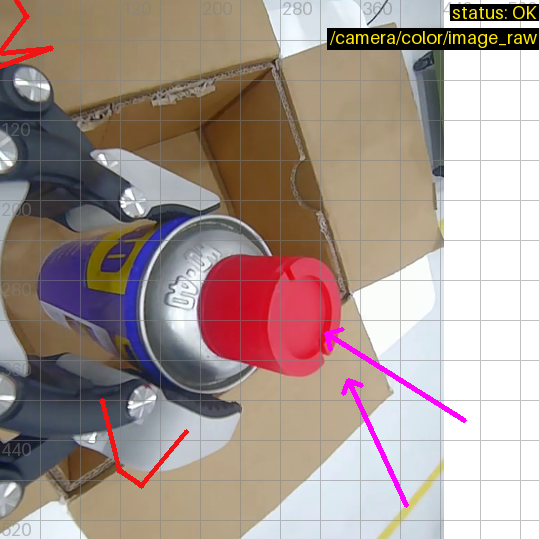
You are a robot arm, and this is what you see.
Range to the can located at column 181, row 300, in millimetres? ~95 mm.
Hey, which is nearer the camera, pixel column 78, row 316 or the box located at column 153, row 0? Pixel column 78, row 316.
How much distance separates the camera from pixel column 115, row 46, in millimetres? ~217 mm.
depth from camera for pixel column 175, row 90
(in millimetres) ~248 mm.
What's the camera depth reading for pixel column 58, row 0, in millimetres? ~200 mm.
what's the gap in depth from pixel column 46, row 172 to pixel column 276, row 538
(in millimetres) ~1284 mm.
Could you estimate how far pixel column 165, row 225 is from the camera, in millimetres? ~103 mm.
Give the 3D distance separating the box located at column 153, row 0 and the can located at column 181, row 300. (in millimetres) ~240 mm.
